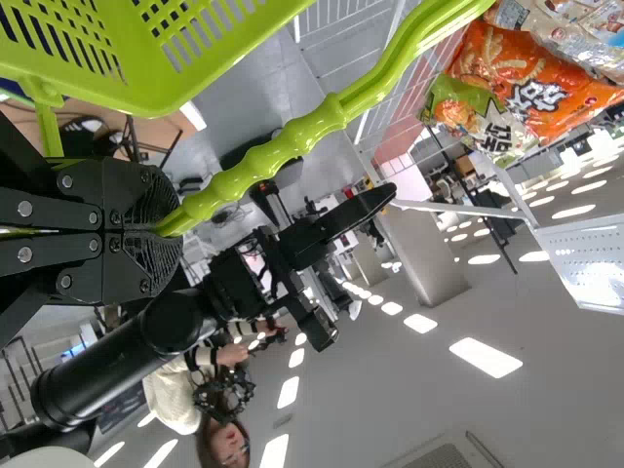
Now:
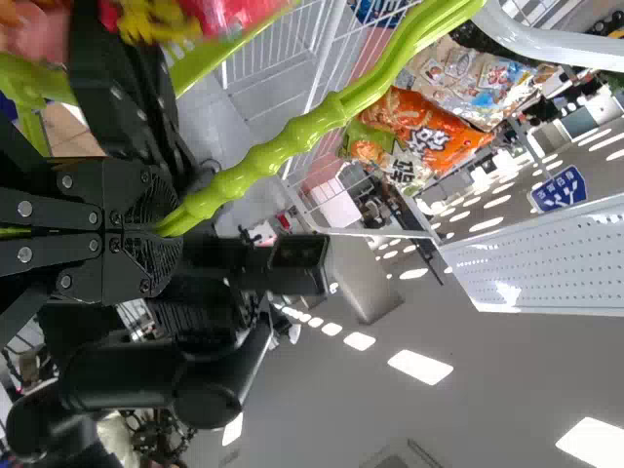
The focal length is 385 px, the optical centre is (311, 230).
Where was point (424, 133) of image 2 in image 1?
[531, 88]
